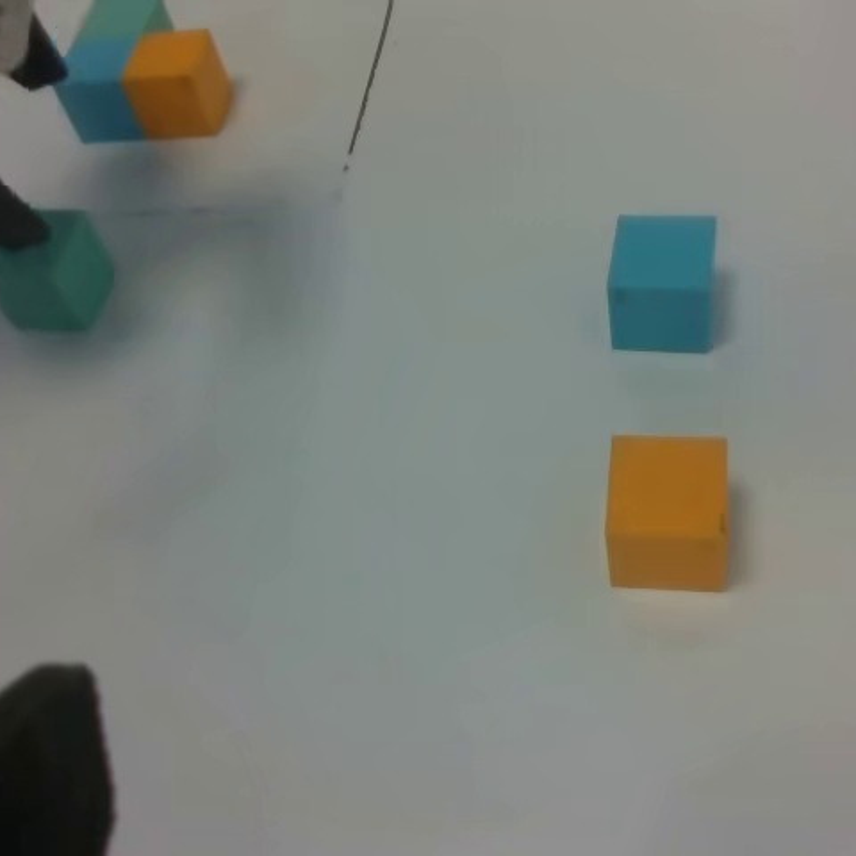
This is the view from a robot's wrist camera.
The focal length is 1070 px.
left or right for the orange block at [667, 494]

Right, as far as I can tell.

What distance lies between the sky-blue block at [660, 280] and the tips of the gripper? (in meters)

I'd put it at 0.310m.

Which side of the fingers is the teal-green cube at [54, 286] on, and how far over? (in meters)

Looks like 0.175m left.

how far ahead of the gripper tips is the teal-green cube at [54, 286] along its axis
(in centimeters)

Around 35.7cm to go.

